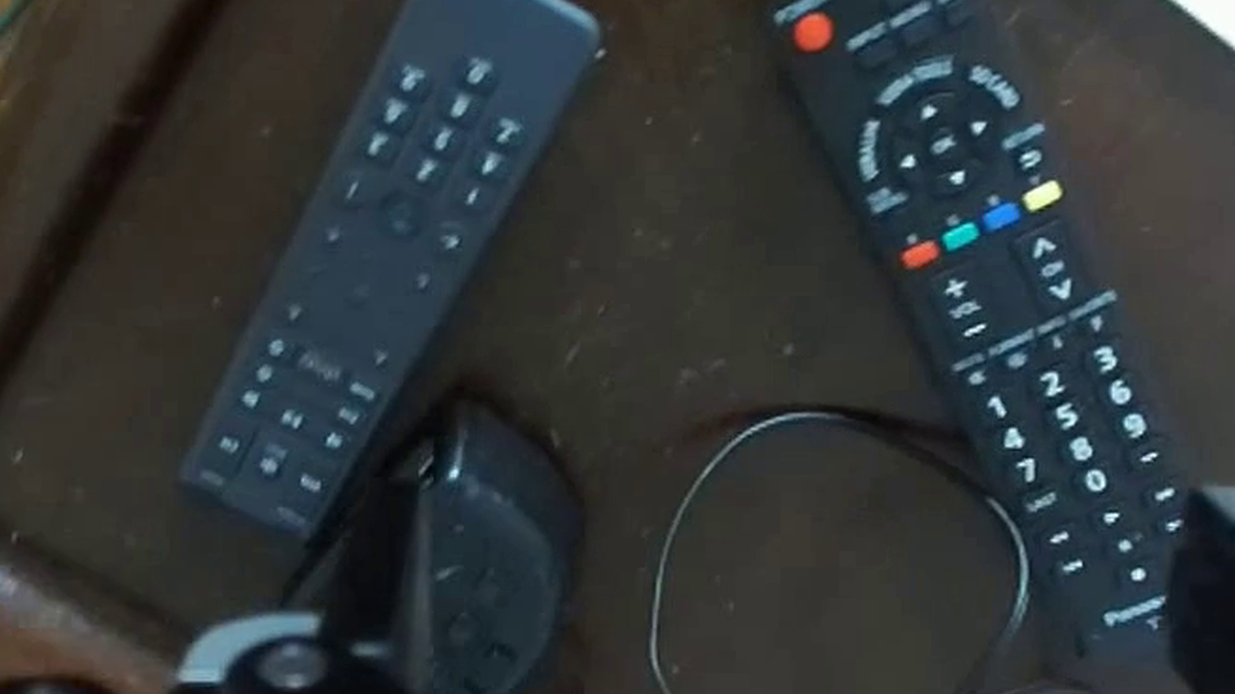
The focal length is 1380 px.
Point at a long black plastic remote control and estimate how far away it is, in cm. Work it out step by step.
Position in the image: (487, 57)
Edge pixels: (309, 206), (465, 284)
Apparent span = sqrt((465 - 309)^2 + (284 - 206)^2) = 174 px
Physical span: about 4.4 cm
Distance from the camera = focal length * physical span / apparent span = 1380 * 4.4 / 174 = 34.9 cm
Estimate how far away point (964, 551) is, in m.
0.408
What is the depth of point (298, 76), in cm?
36.6
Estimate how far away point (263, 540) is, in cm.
42.5
